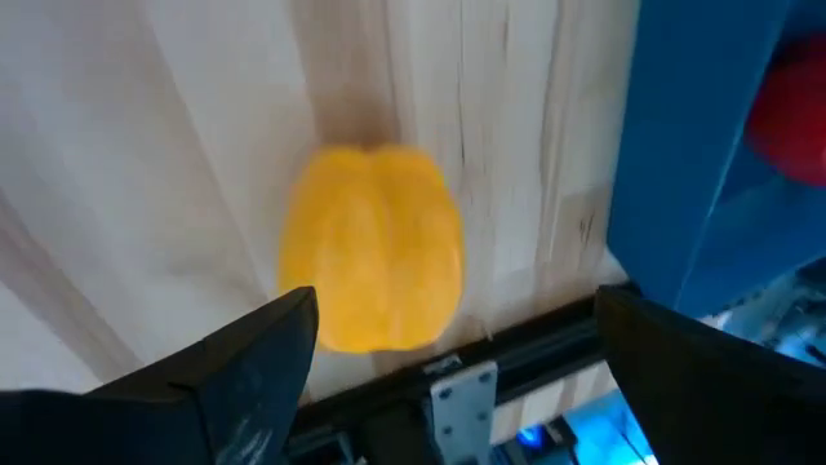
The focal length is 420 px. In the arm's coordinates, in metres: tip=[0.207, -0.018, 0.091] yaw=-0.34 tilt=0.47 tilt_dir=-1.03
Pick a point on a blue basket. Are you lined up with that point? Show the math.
Blue basket: pixel (689, 168)
Where the gripper would land: (391, 200)
Error right in the picture ≈ 0.144 m
Error up in the picture ≈ -0.011 m, after correcting for the viewing angle (in raw pixels, the point is above the landing spot)
Picture right, in the arm's axes = (cos(yaw), sin(yaw)) = (cos(-0.34), sin(-0.34)) = (0.943, -0.333)
Picture up, in the arm's axes = (-sin(yaw), cos(yaw)) = (0.333, 0.943)
Move = error right · picture right + error up · picture up = 0.144 · (0.943, -0.333) + (-0.011) · (0.333, 0.943) = (0.132, -0.058) m
Target = tip + move = (0.207, -0.018) + (0.132, -0.058) = (0.339, -0.076) m
Length of the move = √(0.132² + (-0.058)²) = 0.144 m
Lined up (within 0.02 m)? 0.144 ≥ 0.02, so no
